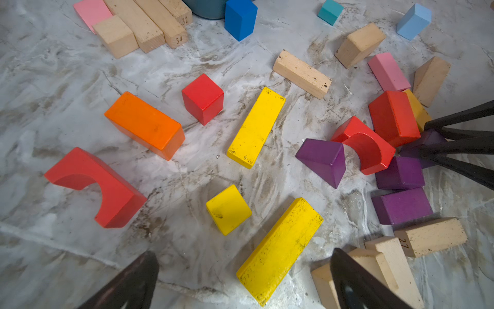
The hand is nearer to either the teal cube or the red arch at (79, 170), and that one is the red arch.
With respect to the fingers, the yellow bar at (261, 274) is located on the right.
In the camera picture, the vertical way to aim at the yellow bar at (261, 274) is down.
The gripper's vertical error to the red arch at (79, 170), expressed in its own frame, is 2.4 cm up.
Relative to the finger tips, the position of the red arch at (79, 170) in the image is higher.
